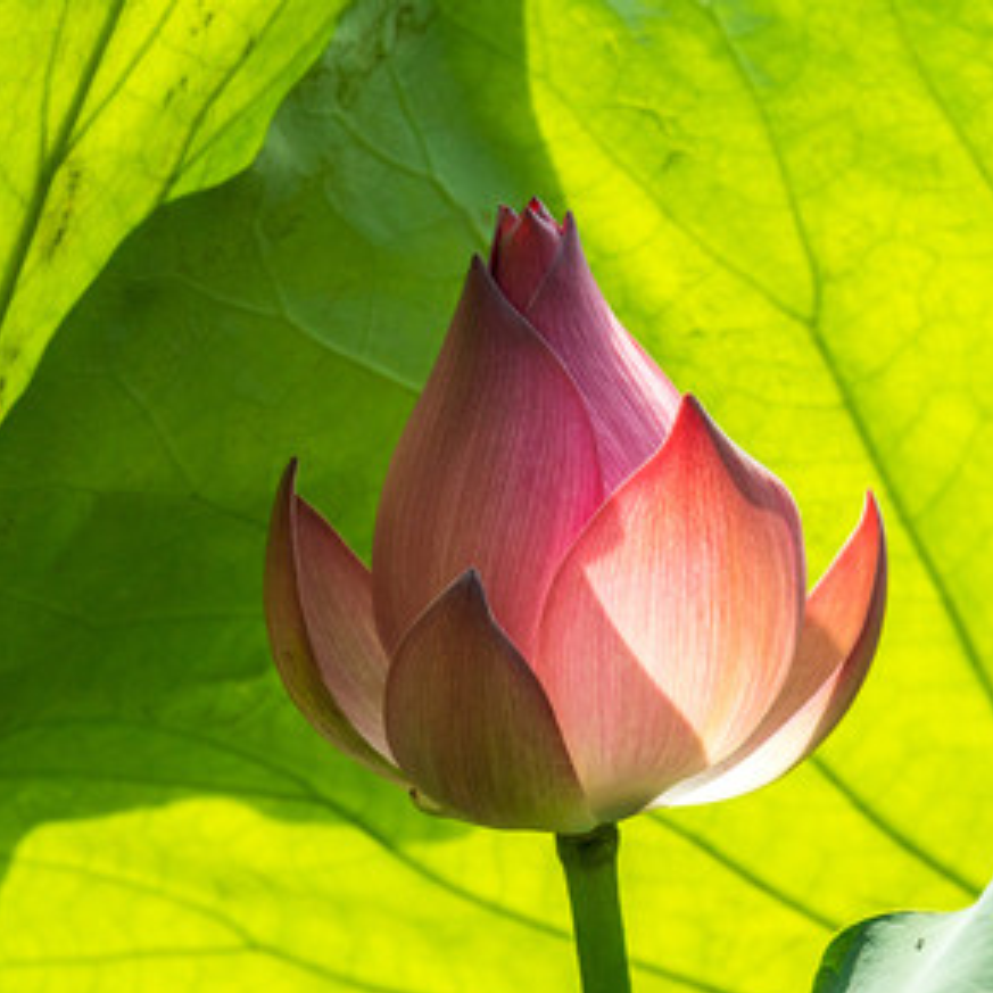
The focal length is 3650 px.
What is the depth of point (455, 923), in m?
0.90
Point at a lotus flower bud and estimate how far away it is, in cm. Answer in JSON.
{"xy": [568, 578], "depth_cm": 64.7}
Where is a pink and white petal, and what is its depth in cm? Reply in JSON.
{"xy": [673, 619], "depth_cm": 65.1}
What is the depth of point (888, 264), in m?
0.83
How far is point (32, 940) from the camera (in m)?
0.94
